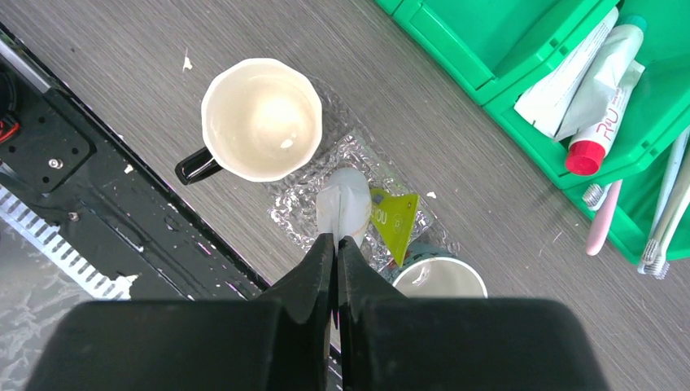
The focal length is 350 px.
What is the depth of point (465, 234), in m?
0.383
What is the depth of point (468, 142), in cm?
37.1
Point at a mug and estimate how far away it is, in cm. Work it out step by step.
Pixel: (259, 83)
Opposite edges: (245, 59), (249, 180)
Apparent size = sqrt((249 - 245)^2 + (180 - 59)^2) = 121 px
Physical size: about 8.1 cm
Distance from the camera = focal length * physical size / apparent size = 350 * 8.1 / 121 = 23.4 cm
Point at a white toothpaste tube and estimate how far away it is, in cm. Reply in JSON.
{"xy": [592, 140], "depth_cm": 30.8}
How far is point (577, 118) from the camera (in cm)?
30.6
